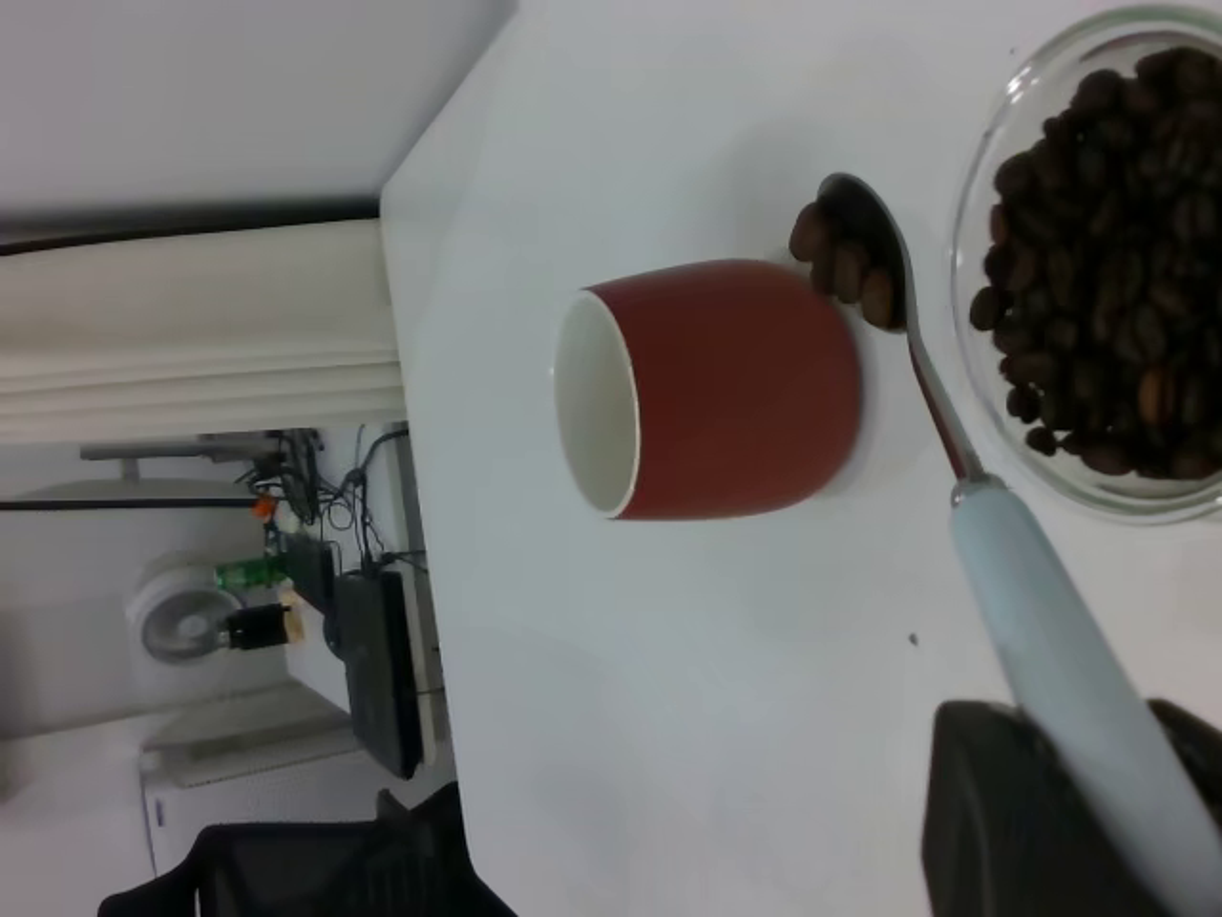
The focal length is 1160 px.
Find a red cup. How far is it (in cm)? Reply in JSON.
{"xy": [711, 377], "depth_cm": 37.6}
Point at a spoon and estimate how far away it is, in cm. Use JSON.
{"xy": [1083, 669], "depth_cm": 11.3}
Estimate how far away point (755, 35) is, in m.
0.440
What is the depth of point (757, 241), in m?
0.456
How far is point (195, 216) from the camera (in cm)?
103.0
